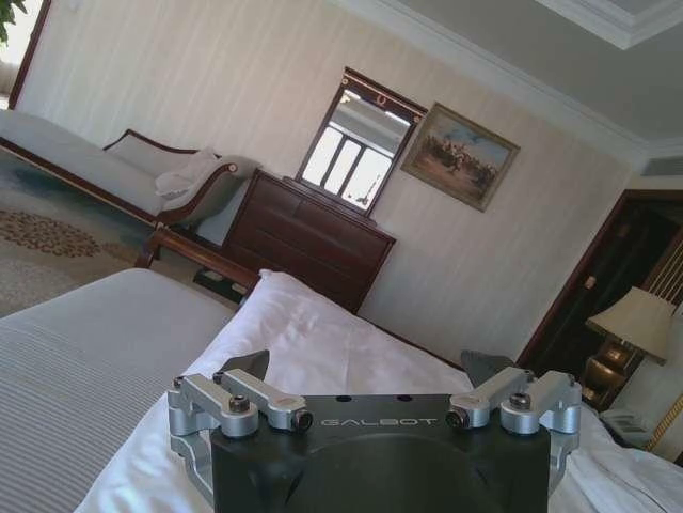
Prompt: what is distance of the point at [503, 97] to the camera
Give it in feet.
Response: 11.3 feet

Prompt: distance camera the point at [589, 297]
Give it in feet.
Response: 11.6 feet

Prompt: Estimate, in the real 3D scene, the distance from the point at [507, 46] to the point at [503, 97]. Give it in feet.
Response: 1.4 feet

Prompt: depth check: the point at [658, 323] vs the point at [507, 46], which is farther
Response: the point at [507, 46]

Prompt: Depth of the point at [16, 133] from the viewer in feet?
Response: 9.5 feet

